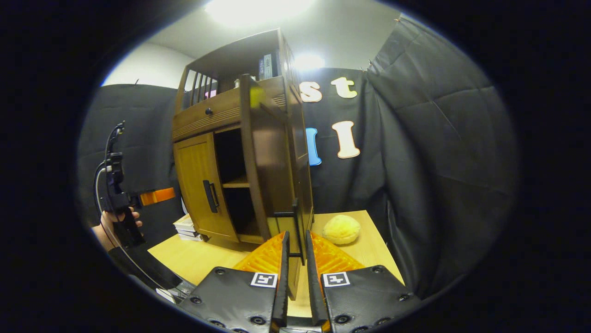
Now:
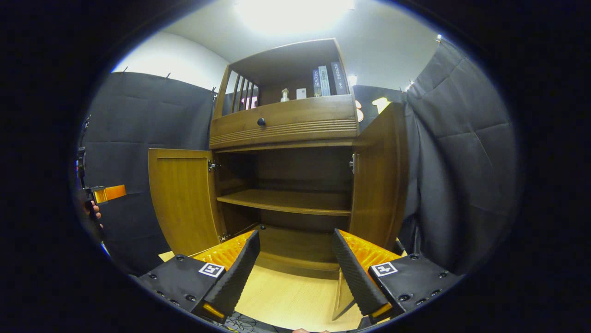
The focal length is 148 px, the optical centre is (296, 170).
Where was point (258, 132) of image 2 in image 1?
[207, 120]
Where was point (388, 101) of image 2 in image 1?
[347, 81]
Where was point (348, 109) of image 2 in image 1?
[278, 89]
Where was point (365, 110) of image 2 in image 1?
[324, 90]
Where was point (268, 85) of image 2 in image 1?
[227, 77]
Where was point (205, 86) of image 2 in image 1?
[172, 86]
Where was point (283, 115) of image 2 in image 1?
[225, 103]
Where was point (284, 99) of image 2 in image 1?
[235, 88]
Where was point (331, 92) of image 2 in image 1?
[273, 76]
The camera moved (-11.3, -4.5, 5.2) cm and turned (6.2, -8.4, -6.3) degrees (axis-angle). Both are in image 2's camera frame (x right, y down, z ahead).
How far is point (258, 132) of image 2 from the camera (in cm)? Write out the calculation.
Same point in image 1: (207, 120)
Lens distortion: too large to triangulate
Estimated depth ≈ 46.4 cm
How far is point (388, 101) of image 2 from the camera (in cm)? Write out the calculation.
Same point in image 1: (347, 81)
Lens distortion: too large to triangulate
Estimated depth ≈ 96.8 cm
